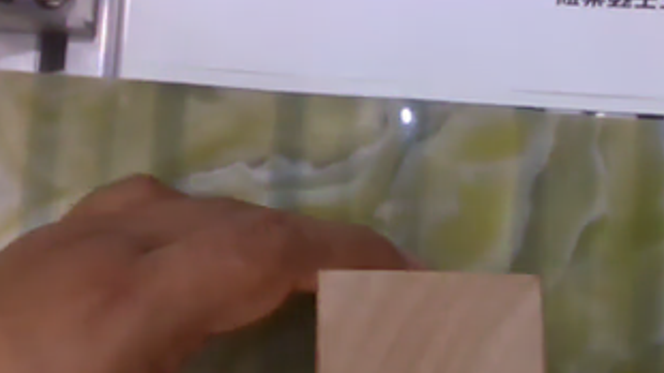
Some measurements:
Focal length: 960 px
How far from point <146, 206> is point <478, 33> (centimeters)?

About 14.0 centimeters.

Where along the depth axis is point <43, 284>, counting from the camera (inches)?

About 7.9 inches.

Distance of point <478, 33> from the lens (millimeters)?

About 323 millimeters.

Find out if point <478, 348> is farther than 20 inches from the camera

No.

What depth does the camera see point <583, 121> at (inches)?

About 12.5 inches.

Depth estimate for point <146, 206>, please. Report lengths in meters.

About 0.234 meters.

